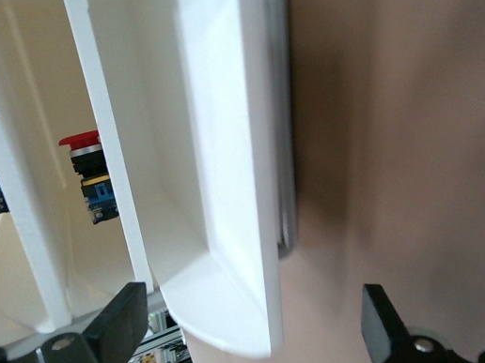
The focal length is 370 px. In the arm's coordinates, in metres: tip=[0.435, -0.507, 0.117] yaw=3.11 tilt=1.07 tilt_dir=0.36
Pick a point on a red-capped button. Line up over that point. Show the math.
Red-capped button: pixel (79, 142)
Going straight down, the gripper lands at: (431, 223)
Gap right in the picture ≈ -0.212 m
Gap up in the picture ≈ 0.022 m
Picture right, in the arm's axes = (cos(yaw), sin(yaw)) = (cos(3.11), sin(3.11)) = (-1.000, 0.032)
Picture up, in the arm's axes = (-sin(yaw), cos(yaw)) = (-0.032, -1.000)
Move = gap right × picture right + gap up × picture up = -0.212 × (-1.000, 0.032) + 0.022 × (-0.032, -1.000) = (0.211, -0.029) m
Goal = tip + move = (0.435, -0.507) + (0.211, -0.029) = (0.646, -0.536) m
Length of the move = √(0.211² + (-0.029)²) = 0.213 m
Already lined up (within 0.02 m)? 0.213 ≥ 0.02, so no
